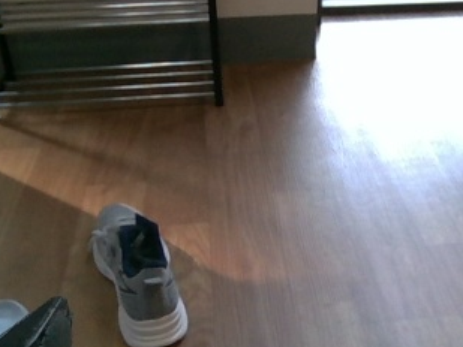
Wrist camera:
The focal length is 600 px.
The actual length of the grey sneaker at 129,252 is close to 0.199 metres.
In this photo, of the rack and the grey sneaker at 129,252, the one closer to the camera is the grey sneaker.
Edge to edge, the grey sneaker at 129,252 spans 0.070 metres.
